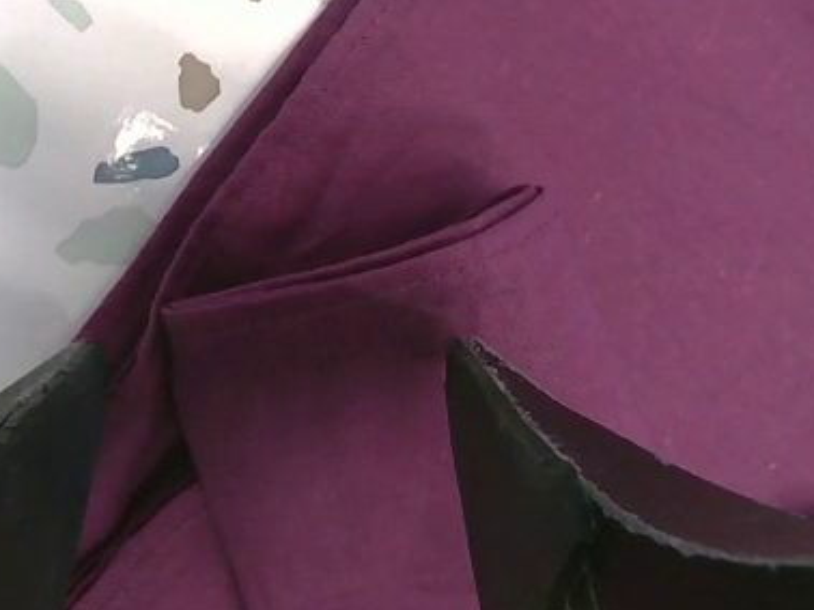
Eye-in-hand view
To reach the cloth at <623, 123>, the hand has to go right.
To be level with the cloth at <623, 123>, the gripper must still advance 2.5 in.
